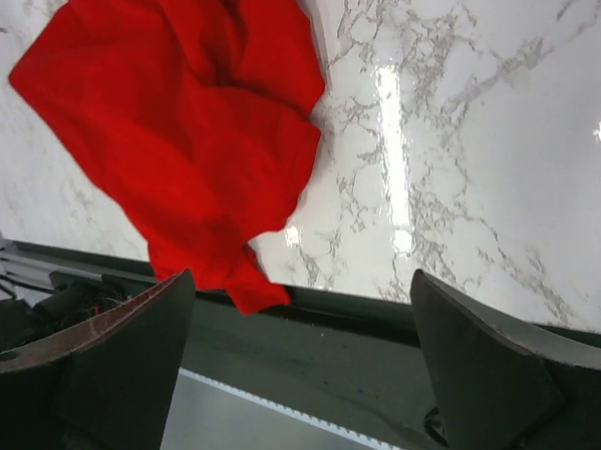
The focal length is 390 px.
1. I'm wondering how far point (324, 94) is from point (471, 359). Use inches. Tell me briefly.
The straight-line distance between point (471, 359) and point (324, 94) is 8.3 inches.
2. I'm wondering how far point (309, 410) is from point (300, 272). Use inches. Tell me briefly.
The straight-line distance between point (300, 272) and point (309, 410) is 6.3 inches.
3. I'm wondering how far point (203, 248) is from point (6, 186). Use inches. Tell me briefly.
The straight-line distance between point (6, 186) and point (203, 248) is 18.7 inches.
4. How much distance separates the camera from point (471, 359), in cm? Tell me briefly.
Point (471, 359) appears at a camera distance of 9.6 centimetres.
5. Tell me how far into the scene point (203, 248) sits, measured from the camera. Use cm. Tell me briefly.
The camera is separated from point (203, 248) by 33.4 centimetres.
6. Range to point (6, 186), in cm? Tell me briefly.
Point (6, 186) sits 61.4 centimetres from the camera.
